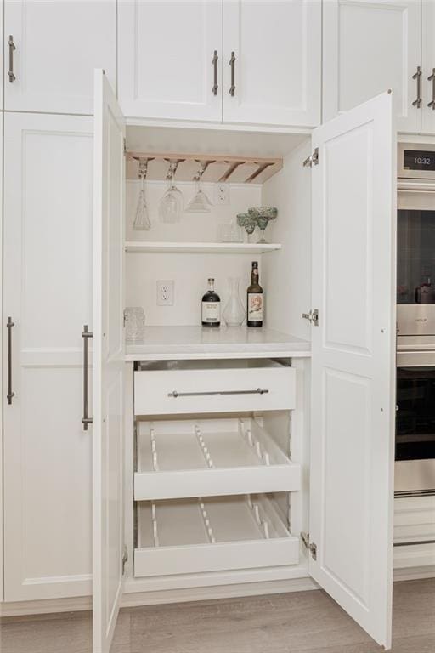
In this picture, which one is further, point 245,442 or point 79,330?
point 245,442

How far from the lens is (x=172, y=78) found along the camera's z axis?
1831 millimetres

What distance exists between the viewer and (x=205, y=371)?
1.96 meters

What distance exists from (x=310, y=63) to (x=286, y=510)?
5.73 feet

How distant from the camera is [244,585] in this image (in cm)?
203

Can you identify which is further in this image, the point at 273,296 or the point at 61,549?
the point at 273,296

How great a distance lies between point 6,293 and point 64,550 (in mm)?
924

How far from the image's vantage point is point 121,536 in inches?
73.6

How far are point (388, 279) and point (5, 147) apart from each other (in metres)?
1.31

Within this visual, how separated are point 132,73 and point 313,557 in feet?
6.11

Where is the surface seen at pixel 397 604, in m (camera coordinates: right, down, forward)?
(0.70, 1.08, 2.01)

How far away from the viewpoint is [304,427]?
2.03 metres

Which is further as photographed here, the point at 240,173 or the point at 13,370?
the point at 240,173

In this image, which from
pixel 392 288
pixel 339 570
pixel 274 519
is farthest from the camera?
pixel 274 519

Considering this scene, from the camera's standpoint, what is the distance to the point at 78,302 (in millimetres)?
1811

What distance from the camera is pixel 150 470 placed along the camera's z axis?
79.4 inches

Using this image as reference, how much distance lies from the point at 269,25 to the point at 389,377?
4.36 ft

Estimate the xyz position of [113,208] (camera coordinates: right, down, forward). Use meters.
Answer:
(-0.32, -0.36, 1.60)

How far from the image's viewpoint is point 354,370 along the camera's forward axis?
65.8 inches

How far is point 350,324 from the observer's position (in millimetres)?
1688

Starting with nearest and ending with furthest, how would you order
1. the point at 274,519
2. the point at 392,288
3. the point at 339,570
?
the point at 392,288 < the point at 339,570 < the point at 274,519

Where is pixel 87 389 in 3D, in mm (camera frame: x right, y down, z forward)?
(-449, 218, 1789)

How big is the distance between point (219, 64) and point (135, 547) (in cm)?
185
